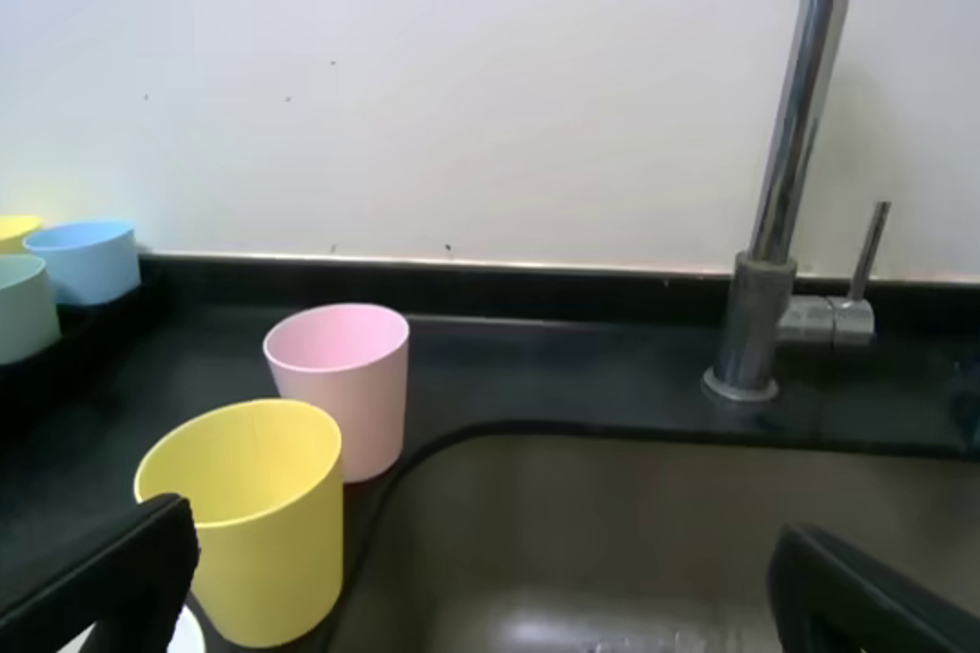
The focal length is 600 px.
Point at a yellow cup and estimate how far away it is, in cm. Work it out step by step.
Position in the image: (249, 459)
Edge pixels: (207, 413), (328, 612)
Apparent span = sqrt((328 - 207)^2 + (612 - 413)^2) = 233 px
Physical span ≈ 10.0 cm
Depth = focal length * physical span / apparent span = 600 * 10.0 / 233 = 25.8 cm
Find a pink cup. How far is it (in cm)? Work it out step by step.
Position in the image: (336, 345)
Edge pixels: (277, 388), (404, 395)
Apparent span = sqrt((404 - 277)^2 + (395 - 388)^2) = 127 px
Physical span ≈ 6.8 cm
Depth = focal length * physical span / apparent span = 600 * 6.8 / 127 = 32.1 cm
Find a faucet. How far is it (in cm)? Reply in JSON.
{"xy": [772, 316], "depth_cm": 37.4}
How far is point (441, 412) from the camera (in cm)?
39.5
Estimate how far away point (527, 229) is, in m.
0.487
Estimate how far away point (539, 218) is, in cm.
48.2
